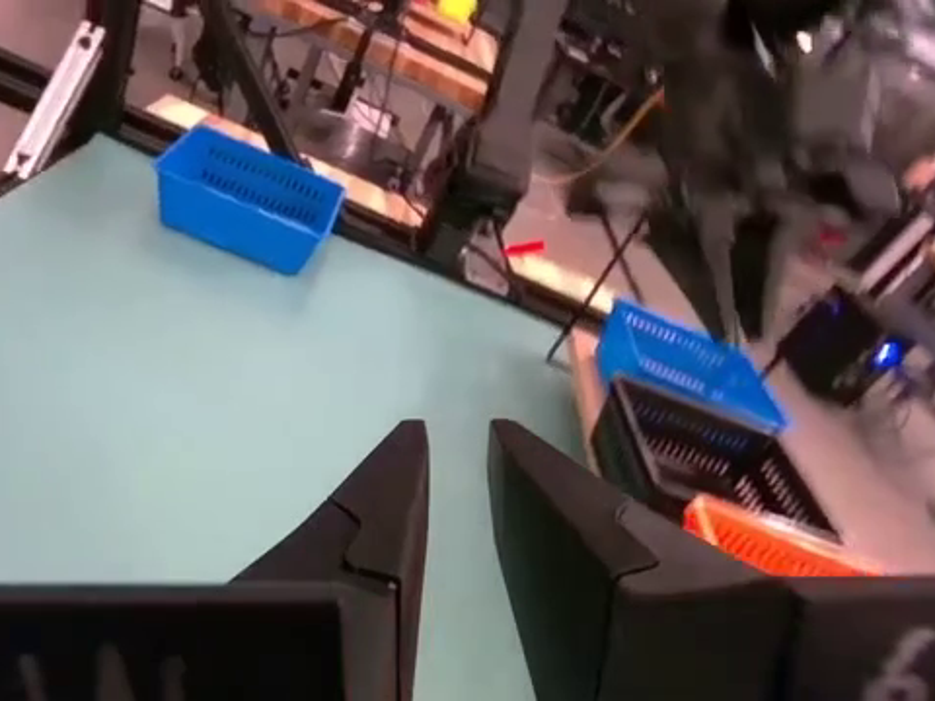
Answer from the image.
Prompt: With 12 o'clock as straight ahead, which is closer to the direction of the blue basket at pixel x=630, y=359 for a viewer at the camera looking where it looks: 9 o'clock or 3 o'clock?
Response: 3 o'clock

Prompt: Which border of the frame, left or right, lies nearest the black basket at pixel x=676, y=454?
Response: right

